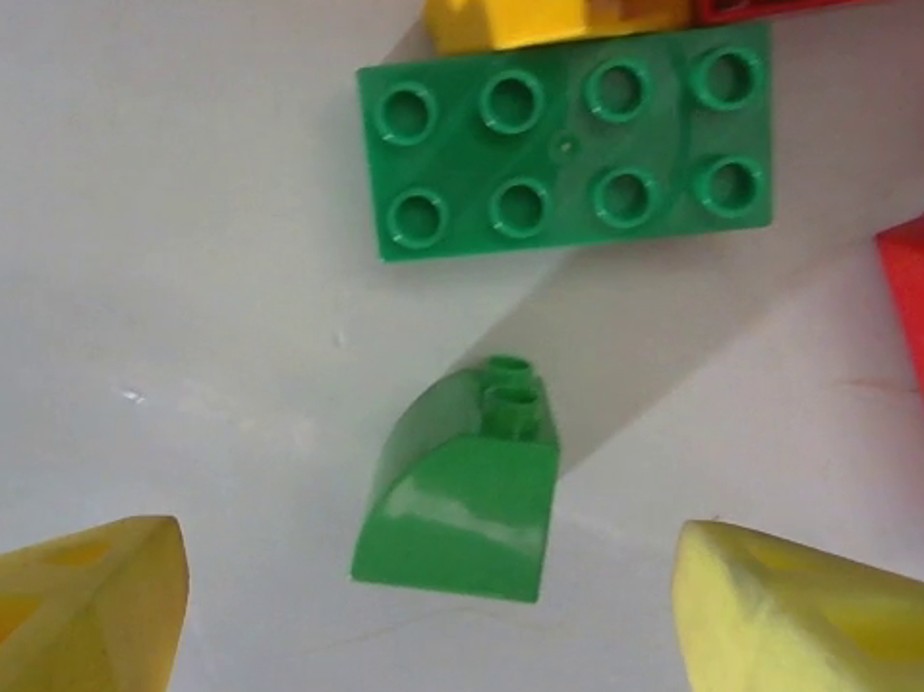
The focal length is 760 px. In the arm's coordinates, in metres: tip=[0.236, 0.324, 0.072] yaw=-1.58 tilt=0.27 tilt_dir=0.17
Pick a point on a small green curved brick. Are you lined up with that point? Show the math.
Small green curved brick: at (455, 488)
Spot straight below the gripper: (440, 461)
Error right in the picture ≈ 0.002 m
Error up in the picture ≈ -0.005 m
Picture right, in the arm's axes = (cos(yaw), sin(yaw)) = (cos(-1.58), sin(-1.58)) = (-0.009, -1.000)
Picture up, in the arm's axes = (-sin(yaw), cos(yaw)) = (1.000, -0.009)
Move = error right · picture right + error up · picture up = 0.002 · (-0.009, -1.000) + (-0.005) · (1.000, -0.009) = (-0.005, -0.002) m
Goal = tip + move = (0.236, 0.324) + (-0.005, -0.002) = (0.231, 0.322) m
Distance to move = √((-0.005)² + (-0.002)²) = 0.005 m
Lined up (within 0.02 m)? 0.005 < 0.02, so yes
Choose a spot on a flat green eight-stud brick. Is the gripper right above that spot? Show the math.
Flat green eight-stud brick: at (561, 155)
Spot straight below the gripper: (440, 461)
Error right in the picture ≈ 0.018 m
Error up in the picture ≈ 0.047 m
Picture right, in the arm's axes = (cos(yaw), sin(yaw)) = (cos(-1.58), sin(-1.58)) = (-0.009, -1.000)
Picture up, in the arm's axes = (-sin(yaw), cos(yaw)) = (1.000, -0.009)
Move = error right · picture right + error up · picture up = 0.018 · (-0.009, -1.000) + 0.047 · (1.000, -0.009) = (0.047, -0.018) m
Goal = tip + move = (0.236, 0.324) + (0.047, -0.018) = (0.283, 0.306) m
Distance to move = √(0.047² + (-0.018)²) = 0.050 m
Lined up (within 0.02 m)? 0.050 ≥ 0.02, so no
